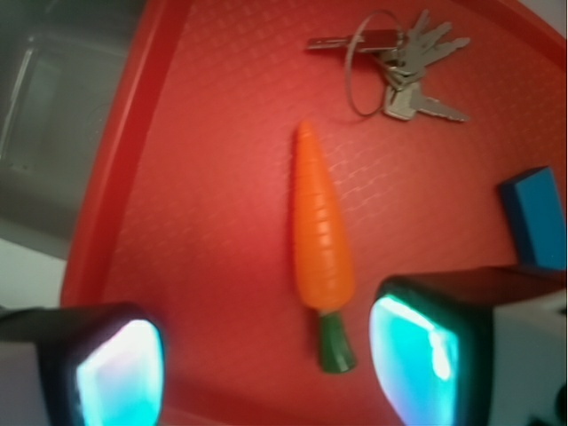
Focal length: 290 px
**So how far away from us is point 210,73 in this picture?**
0.158 m

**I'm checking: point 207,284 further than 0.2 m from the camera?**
no

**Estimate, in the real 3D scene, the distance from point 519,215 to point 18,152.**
0.296 m

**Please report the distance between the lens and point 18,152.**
0.165 m

